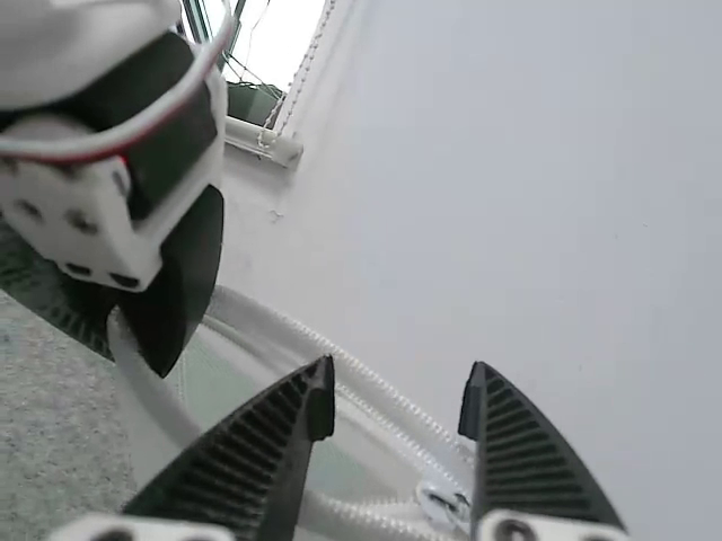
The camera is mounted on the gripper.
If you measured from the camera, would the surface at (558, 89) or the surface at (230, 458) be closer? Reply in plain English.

Of the two, the surface at (558, 89) and the surface at (230, 458), the one nearest the camera is the surface at (230, 458).

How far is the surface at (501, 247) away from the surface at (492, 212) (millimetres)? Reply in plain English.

The straight-line distance between the surface at (501, 247) and the surface at (492, 212) is 33 mm.

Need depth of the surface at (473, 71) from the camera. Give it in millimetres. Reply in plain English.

The photo places the surface at (473, 71) at a depth of 476 mm.

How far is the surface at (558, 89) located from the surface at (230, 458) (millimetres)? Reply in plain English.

The 3D distance between the surface at (558, 89) and the surface at (230, 458) comes to 436 mm.

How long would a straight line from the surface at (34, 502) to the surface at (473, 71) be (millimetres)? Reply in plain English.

The 3D distance between the surface at (34, 502) and the surface at (473, 71) comes to 1166 mm.

